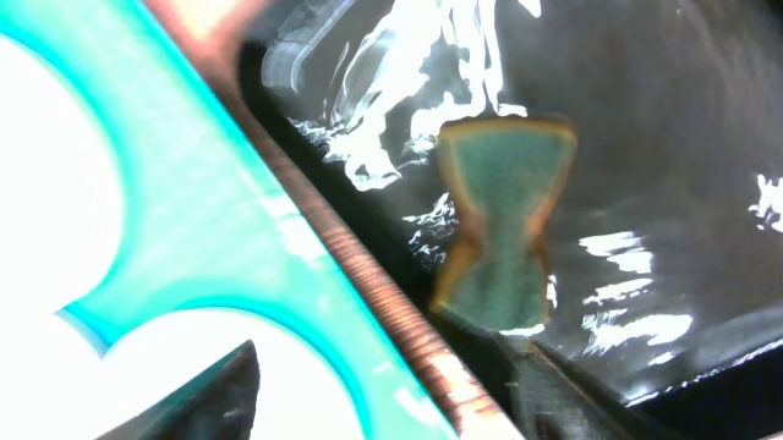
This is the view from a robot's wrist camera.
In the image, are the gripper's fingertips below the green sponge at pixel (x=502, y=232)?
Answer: Yes.
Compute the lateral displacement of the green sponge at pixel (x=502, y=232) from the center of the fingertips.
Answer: Should be 2.2 inches right.
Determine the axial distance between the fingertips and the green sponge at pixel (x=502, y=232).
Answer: I'd say 4.1 inches.
